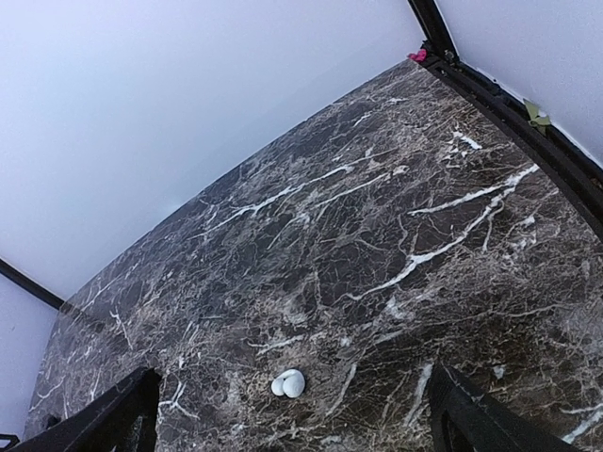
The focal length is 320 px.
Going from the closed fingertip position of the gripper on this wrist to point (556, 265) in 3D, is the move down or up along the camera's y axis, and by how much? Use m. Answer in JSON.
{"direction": "up", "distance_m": 0.028}

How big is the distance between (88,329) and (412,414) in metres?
0.636

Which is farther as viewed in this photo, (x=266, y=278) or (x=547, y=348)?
(x=266, y=278)

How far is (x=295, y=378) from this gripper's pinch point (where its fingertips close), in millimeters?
139

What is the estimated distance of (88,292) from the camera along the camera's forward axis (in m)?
0.674

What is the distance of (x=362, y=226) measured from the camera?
283 millimetres

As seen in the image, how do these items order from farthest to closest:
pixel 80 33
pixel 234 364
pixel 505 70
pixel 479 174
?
pixel 80 33
pixel 505 70
pixel 234 364
pixel 479 174

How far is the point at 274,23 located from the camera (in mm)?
406

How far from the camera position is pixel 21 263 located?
724 millimetres

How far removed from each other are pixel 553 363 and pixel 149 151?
2.007ft

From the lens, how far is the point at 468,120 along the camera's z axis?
275 millimetres

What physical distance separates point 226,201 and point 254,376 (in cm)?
28.2

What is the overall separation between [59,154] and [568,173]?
2.506 ft

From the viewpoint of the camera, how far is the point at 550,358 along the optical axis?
0.131m

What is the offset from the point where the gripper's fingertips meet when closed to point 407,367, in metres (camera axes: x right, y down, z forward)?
(0.073, 0.038, 0.091)

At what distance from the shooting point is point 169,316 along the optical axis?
38.7cm

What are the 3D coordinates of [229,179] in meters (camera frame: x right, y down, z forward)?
(-0.103, -0.077, 0.517)

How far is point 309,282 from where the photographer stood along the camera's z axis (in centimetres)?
28.2

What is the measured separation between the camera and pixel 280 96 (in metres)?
0.487

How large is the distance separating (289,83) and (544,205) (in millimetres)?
403

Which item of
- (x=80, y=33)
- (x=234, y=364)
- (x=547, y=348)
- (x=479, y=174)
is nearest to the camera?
(x=547, y=348)

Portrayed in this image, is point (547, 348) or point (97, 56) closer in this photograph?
point (547, 348)

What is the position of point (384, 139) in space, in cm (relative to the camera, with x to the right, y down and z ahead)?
(10.1, -9.5, 33.6)

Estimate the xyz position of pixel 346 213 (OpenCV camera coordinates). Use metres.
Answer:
(0.051, -0.013, 0.305)

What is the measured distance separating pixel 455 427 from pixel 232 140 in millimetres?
528

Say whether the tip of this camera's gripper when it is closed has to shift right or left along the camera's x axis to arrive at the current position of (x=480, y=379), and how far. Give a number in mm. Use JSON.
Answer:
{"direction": "right", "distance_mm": 109}

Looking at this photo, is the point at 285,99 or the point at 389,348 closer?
the point at 389,348
